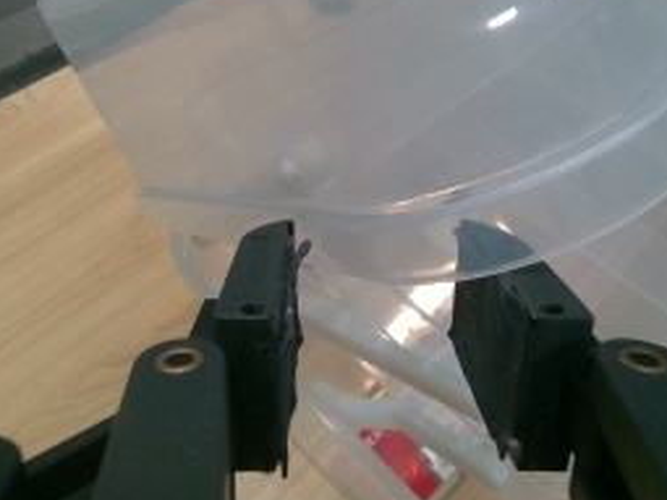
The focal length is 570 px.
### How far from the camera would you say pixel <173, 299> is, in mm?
316 millimeters

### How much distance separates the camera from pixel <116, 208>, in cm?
35.2 centimeters

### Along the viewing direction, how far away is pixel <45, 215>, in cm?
34.6 centimeters

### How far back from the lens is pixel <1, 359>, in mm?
293 millimeters

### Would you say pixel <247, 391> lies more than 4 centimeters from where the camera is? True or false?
true

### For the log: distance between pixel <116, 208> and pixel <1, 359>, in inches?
4.3 inches

